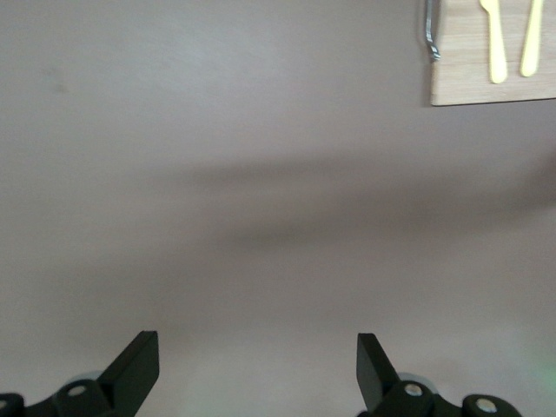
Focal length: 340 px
**What's the z-distance of the point at [62, 299] from the camera? In centimeters, please.**
51.2

**Depth of the point at [110, 256] from the viewer? In centimeters, please.**
50.3

**How far does the point at [331, 16] sit from the point at [129, 142]? In centimeters, please.**
32.2

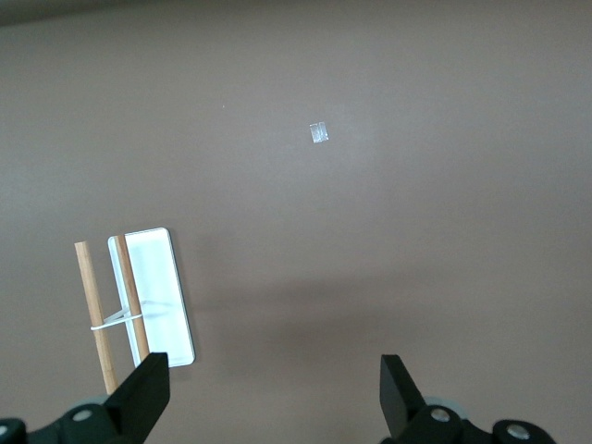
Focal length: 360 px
**What's the z-distance of the point at [398, 23] from the camera? In centimeters, please.**
56.0

**Depth of the point at [171, 129] from the viewer? In centimeters, please.**
59.2

**How far does the point at [413, 232] sit from the point at [142, 245]? In centimeters, please.**
45.3

